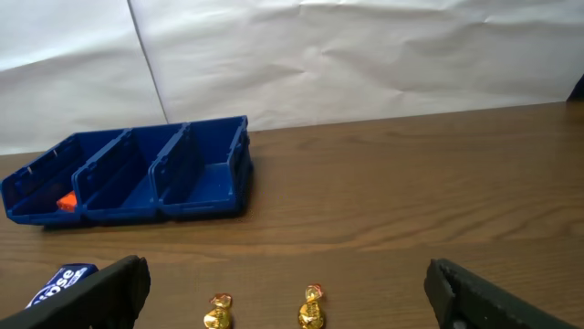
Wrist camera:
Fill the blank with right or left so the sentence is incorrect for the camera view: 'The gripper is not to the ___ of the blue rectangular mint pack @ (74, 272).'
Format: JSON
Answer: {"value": "right"}
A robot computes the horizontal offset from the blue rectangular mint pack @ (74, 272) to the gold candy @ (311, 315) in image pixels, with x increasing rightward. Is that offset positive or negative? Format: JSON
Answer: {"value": "positive"}
